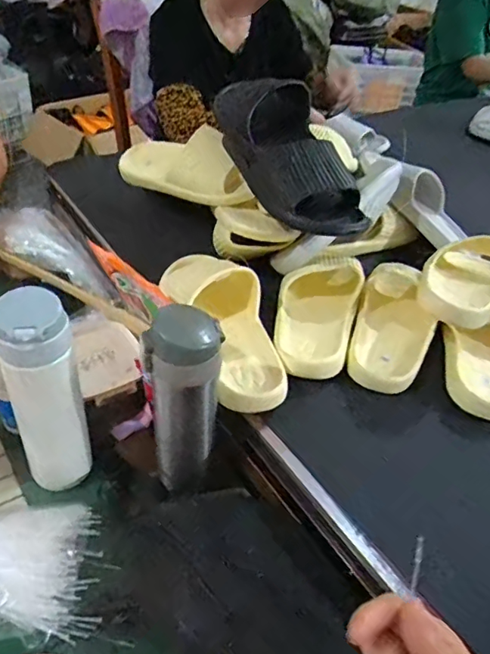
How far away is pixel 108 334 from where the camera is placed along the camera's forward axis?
67.4 cm

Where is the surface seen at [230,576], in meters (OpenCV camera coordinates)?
(-0.014, 0.229, 0.479)

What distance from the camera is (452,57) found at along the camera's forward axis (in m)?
1.932

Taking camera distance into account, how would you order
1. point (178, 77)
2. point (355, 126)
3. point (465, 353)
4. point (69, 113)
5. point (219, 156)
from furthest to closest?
point (69, 113), point (178, 77), point (355, 126), point (219, 156), point (465, 353)

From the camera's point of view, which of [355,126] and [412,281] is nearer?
[412,281]

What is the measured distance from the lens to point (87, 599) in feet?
1.514

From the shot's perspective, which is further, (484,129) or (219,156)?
(484,129)

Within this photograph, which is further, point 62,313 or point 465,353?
point 465,353

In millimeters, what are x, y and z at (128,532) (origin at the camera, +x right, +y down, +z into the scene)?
(-113, 200, 508)

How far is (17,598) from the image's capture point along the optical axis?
454 millimetres

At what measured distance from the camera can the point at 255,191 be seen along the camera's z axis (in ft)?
2.154

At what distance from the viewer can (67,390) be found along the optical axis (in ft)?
1.607

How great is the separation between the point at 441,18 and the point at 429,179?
1.302 metres

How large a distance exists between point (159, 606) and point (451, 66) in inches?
82.50

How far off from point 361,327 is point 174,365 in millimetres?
275

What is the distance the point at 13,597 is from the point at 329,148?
1.906ft

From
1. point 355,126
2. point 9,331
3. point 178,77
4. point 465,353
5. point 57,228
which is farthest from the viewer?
point 178,77

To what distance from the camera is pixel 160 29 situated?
122.7 cm

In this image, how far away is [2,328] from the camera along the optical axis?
42.5 cm

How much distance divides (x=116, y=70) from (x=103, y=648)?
146.8cm

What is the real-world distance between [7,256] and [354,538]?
0.723 m

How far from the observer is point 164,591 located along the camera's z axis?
47.5 cm

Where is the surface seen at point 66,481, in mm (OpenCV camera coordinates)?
(-190, 165, 554)
